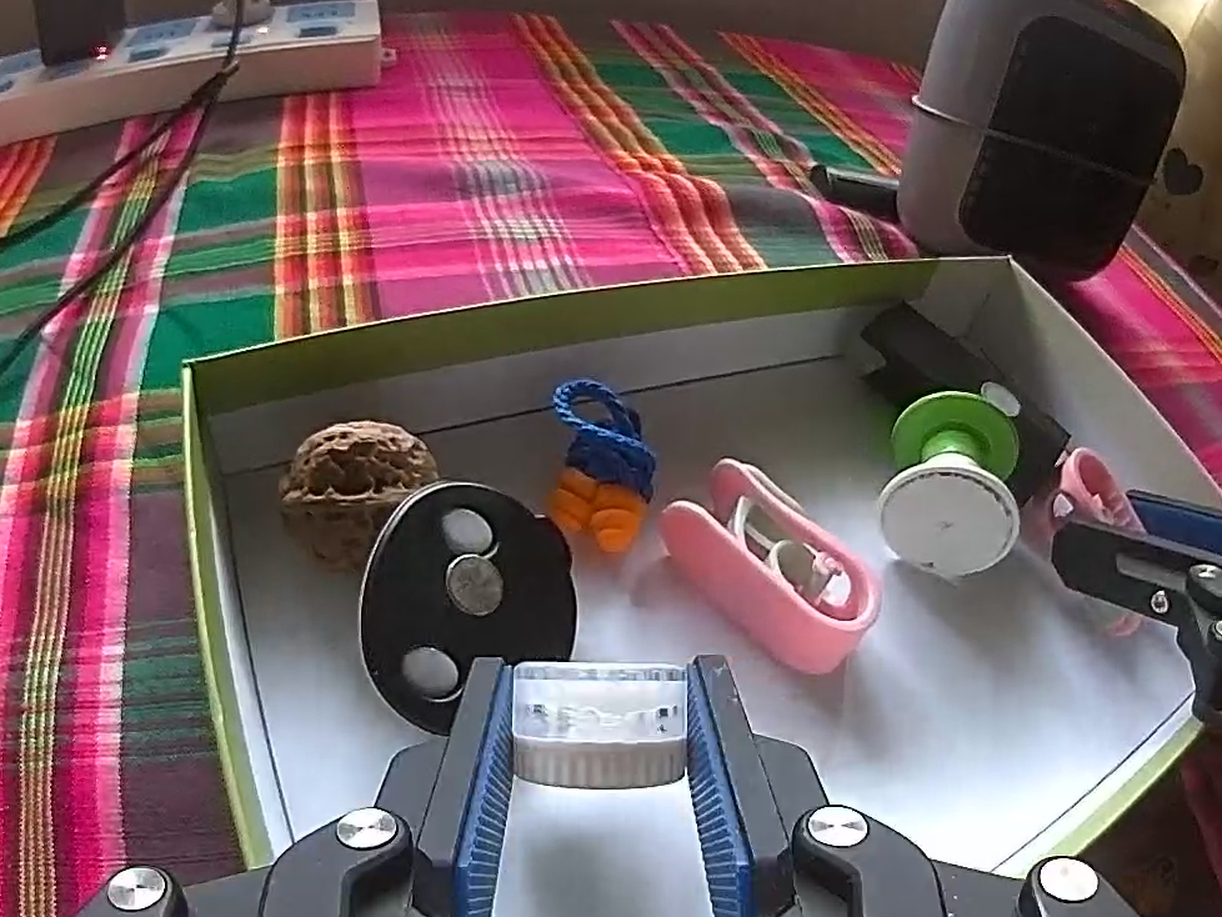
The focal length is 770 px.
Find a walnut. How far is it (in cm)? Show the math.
Position in the image: (346, 486)
Endpoints: (299, 545), (396, 426)
Apparent span = √((396 − 299)² + (545 − 426)²) = 154 px
Physical span ≈ 2.9 cm
Depth = focal length × physical span / apparent span = 770 × 2.9 / 154 = 14.5 cm
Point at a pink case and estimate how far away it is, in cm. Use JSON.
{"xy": [772, 567], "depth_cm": 15.1}
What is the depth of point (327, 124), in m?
0.278
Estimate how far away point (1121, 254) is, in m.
0.349
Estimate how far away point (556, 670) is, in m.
0.113
